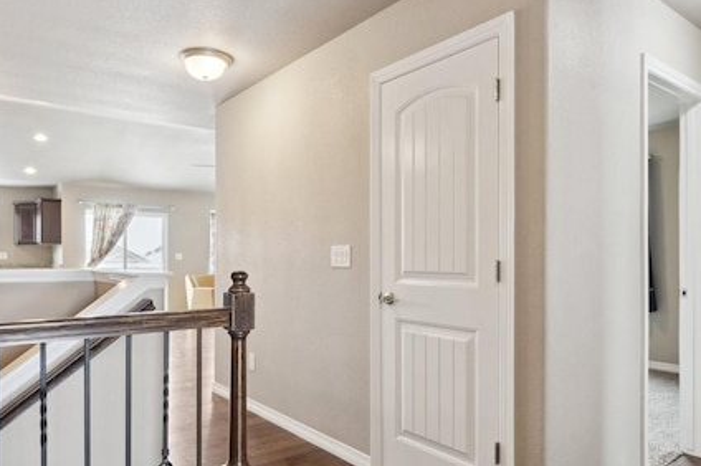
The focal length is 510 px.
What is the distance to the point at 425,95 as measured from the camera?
7.87ft

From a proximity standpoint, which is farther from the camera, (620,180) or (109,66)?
(109,66)

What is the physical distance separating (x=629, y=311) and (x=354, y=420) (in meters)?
1.46

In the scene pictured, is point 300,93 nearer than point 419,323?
No

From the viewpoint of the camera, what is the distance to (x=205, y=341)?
23.2 feet

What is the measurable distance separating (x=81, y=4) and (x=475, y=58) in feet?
6.31

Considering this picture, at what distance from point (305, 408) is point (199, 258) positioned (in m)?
7.10

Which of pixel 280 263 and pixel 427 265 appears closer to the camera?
pixel 427 265

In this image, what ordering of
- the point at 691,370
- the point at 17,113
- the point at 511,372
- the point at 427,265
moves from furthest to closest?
the point at 17,113 > the point at 691,370 > the point at 427,265 > the point at 511,372

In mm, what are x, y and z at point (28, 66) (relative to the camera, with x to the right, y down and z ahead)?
(-2099, -1075, 3317)

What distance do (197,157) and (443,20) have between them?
16.5 feet

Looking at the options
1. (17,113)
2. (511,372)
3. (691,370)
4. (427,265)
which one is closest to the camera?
(511,372)

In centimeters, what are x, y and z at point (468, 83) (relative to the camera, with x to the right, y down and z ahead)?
(49, -62, 221)

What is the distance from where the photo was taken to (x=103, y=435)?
252cm

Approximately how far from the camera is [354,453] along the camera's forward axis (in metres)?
2.71

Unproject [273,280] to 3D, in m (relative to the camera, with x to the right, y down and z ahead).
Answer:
(-0.54, 0.33, 3.49)

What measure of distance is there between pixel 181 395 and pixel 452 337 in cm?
271

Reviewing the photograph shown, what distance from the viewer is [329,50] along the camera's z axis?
3.04m

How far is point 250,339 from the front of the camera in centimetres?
370

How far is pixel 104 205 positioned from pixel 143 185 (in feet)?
2.40

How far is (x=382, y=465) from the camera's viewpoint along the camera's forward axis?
2535 millimetres

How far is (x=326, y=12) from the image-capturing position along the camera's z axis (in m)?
2.70

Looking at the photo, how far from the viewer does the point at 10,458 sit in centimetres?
218
